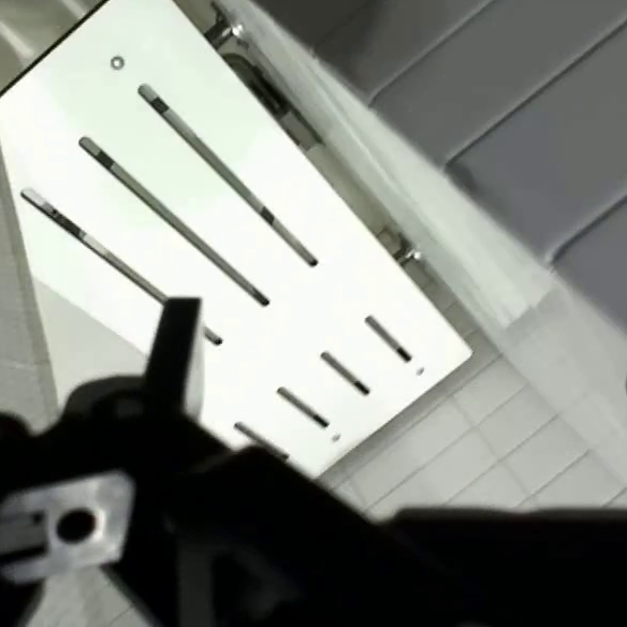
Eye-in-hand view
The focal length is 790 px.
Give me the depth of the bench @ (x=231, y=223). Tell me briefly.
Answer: 102.6 cm.
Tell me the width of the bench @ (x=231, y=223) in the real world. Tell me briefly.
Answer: I'd estimate 34.5 cm.
